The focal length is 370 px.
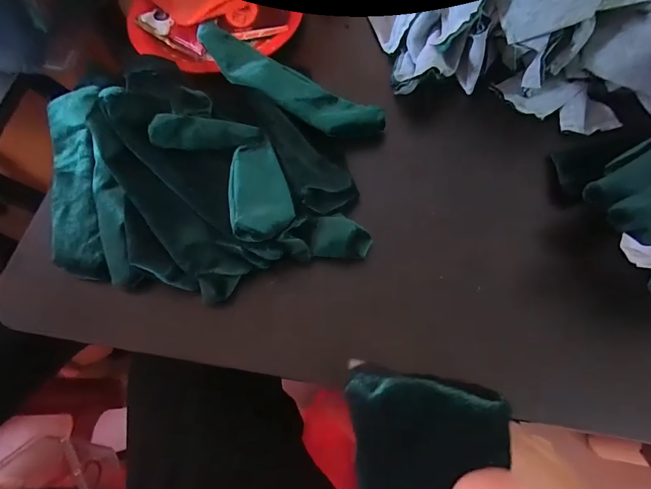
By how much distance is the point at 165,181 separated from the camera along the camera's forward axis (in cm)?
25.8

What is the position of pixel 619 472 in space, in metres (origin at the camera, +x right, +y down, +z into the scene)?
(0.753, 0.584, 0.944)

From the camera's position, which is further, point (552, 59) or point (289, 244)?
point (552, 59)

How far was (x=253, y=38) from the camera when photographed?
0.351 meters

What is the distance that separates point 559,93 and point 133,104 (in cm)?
34.0

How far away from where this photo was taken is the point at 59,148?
0.299 meters

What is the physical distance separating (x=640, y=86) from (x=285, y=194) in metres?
0.290

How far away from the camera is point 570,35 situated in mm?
281

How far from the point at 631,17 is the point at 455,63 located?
12.4 cm

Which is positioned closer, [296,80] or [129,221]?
[129,221]

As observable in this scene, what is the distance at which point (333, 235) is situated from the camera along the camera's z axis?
0.255 meters

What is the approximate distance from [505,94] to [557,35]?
0.182ft

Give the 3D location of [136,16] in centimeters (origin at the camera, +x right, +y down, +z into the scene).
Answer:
(-18.6, -22.6, 36.5)

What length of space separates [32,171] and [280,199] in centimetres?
29.4

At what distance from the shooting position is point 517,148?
314 mm

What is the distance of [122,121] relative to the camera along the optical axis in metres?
0.262

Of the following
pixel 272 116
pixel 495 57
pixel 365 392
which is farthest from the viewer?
pixel 495 57

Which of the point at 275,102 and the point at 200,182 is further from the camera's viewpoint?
the point at 275,102

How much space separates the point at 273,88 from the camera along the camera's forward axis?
302 millimetres

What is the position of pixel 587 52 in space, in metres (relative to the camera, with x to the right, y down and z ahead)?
(0.212, -0.155, 0.299)

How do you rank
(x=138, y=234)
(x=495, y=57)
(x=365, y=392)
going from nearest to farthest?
(x=365, y=392) < (x=138, y=234) < (x=495, y=57)

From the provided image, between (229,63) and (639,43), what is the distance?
317mm

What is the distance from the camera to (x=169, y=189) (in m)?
0.256
